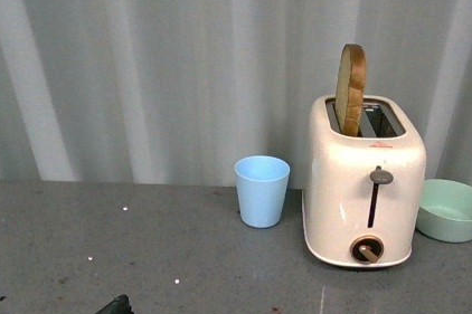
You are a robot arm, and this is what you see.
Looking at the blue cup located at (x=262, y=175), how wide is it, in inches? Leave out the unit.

2.5

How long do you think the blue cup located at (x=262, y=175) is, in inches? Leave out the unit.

4.1

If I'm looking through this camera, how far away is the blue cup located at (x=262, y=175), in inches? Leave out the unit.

25.7

